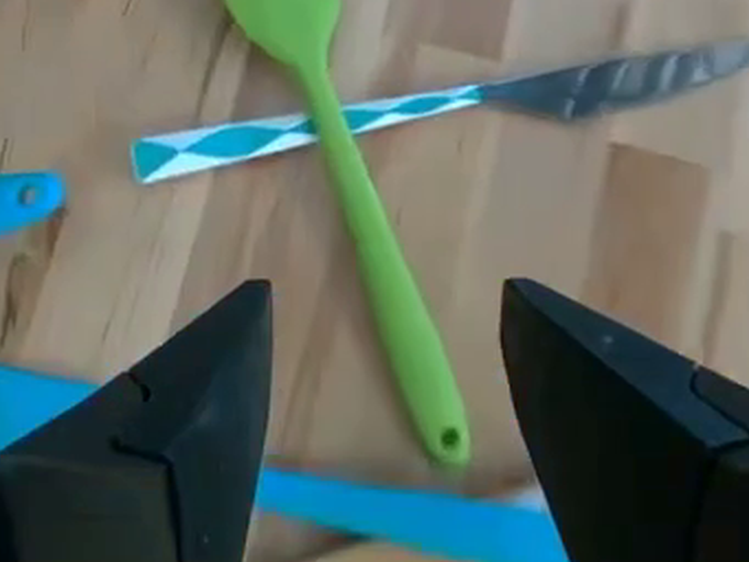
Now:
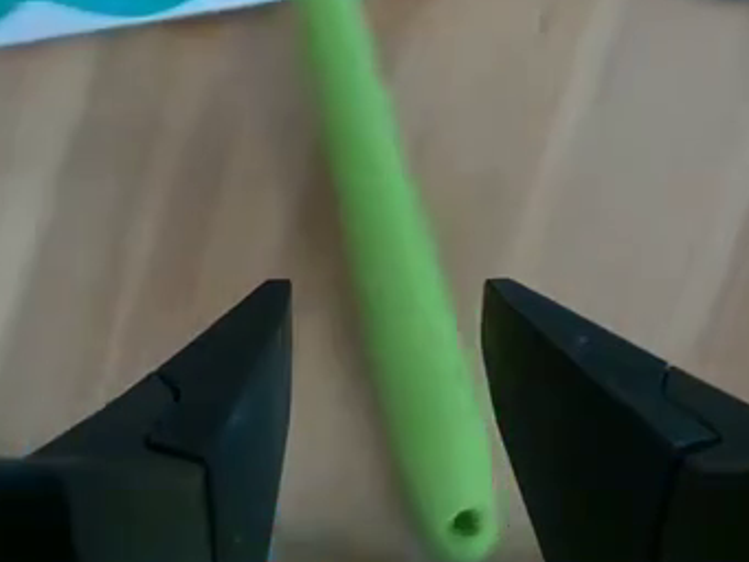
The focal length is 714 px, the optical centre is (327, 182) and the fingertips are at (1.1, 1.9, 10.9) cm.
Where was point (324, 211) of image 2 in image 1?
[346, 261]
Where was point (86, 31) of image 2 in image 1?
[209, 167]
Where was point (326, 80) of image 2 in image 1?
[342, 183]
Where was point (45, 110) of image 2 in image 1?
[185, 214]
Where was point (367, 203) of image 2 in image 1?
[370, 251]
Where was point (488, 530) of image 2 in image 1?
[464, 438]
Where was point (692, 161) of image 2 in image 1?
[555, 214]
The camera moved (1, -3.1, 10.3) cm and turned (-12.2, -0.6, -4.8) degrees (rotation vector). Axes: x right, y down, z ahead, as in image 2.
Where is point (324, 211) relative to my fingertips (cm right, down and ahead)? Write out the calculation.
Same point in image 1: (346, 261)
Lens distortion: small
Without the rotation = (346, 261) rotated by (12.2, 0.6, 4.8) degrees = (353, 110)
Disparity in y = 110 − 211 = -101 px
Pixels from centre = 110 − 182 = -72 px
Depth = (focal length × move down − pixels from centre × move ahead) ÷ disparity = (714 × (-3.1) − (-72) × 10.3) ÷ (-101) = (-2213.4 − (-741.6)) ÷ (-101) = -1471.8 ÷ (-101) = 14.6 cm
Right of the camera = (x − centre x) × depth ÷ focal length = (324 − 327) × 14.6 ÷ 714 = -0.1 cm
Down from the camera = (y − centre y) × depth ÷ focal length = (211 − 182) × 14.6 ÷ 714 = 0.6 cm
Offset = (right, down, depth) − fingertips = (-0.1, 0.6, 14.6) − (1.1, 1.9, 10.9) = (-1.2, -1.3, 3.7) cm
Between the fingers? no
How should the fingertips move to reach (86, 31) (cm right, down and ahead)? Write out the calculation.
Same point in image 1: (209, 167)
Lens distortion: small
Without the rotation = (209, 167) rotated by (12.2, 0.6, 4.8) degrees = (222, 2)
Disparity in x = 222 − 86 = 136 px
Pixels from centre = 222 − 327 = -105 px
Depth = (focal length × move right − pixels from centre × move ahead) ÷ disparity = (714 × 1 − (-105) × 10.3) ÷ 136 = (714 − (-1081.5)) ÷ 136 = 1795.5 ÷ 136 = 13.2 cm
Right of the camera = (x − centre x) × depth ÷ focal length = (86 − 327) × 13.2 ÷ 714 = -4.5 cm
Down from the camera = (y − centre y) × depth ÷ focal length = (31 − 182) × 13.2 ÷ 714 = -2.8 cm
Offset = (right, down, depth) − fingertips = (-4.5, -2.8, 13.2) − (1.1, 1.9, 10.9) = (-5.6, -4.7, 2.3) cm
Between the fingers? no
